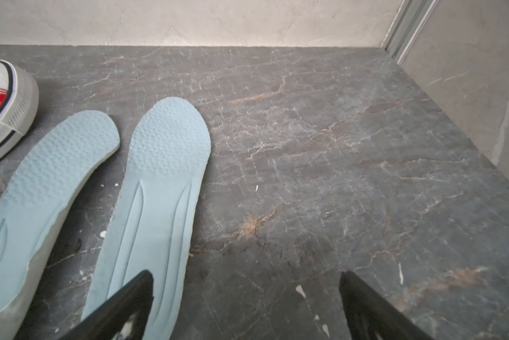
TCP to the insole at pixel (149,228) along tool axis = 55 millimeters.
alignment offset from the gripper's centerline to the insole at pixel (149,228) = Left by 83 millimeters, then down by 21 millimeters.
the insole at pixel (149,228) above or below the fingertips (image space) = Above.
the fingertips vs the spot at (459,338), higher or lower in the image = Higher.
